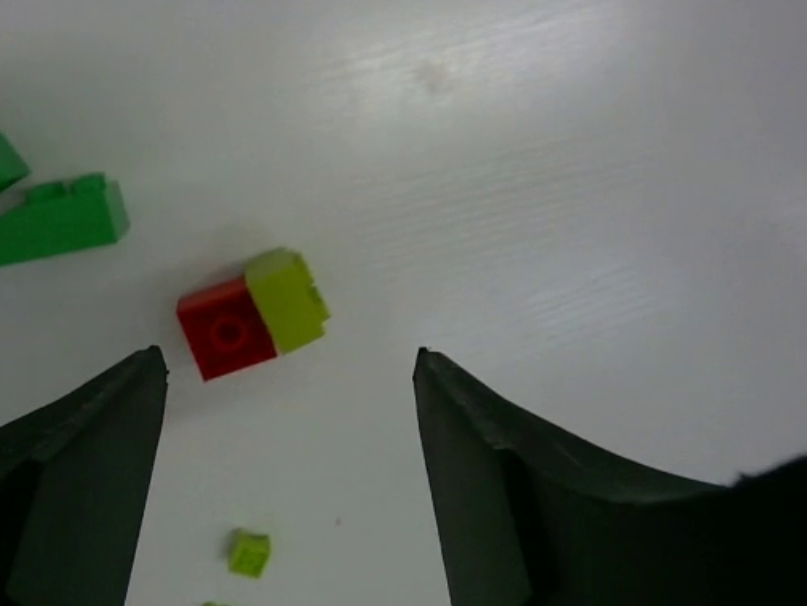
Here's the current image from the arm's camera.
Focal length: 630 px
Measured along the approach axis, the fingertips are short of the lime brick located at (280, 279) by 7.1 cm.
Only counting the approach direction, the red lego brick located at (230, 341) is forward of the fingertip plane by 6.0 cm.
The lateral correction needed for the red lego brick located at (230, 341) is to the left.
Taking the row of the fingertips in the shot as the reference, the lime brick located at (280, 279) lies above it.
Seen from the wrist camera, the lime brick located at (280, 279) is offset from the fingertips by 0.6 cm to the left.
